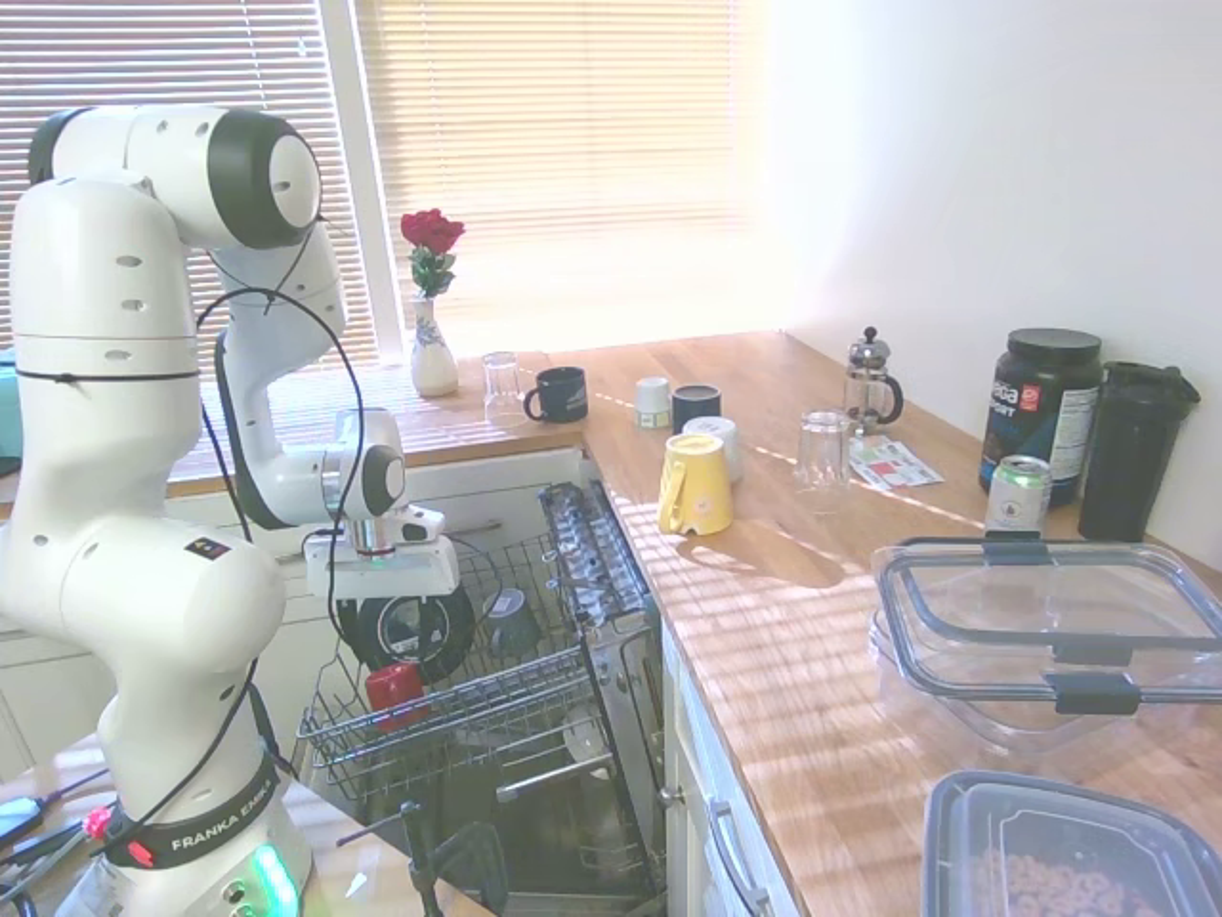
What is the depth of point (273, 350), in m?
0.75
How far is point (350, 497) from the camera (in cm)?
87.0
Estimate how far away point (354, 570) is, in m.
1.01
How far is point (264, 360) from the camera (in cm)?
76.0
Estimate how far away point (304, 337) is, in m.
0.74
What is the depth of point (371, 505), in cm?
88.2
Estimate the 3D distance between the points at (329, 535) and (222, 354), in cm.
32.1
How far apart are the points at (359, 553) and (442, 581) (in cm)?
11.4
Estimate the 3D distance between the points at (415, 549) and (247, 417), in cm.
27.7
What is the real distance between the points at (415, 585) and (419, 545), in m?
0.06
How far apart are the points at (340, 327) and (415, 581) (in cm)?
38.3
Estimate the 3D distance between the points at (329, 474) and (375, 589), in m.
0.21
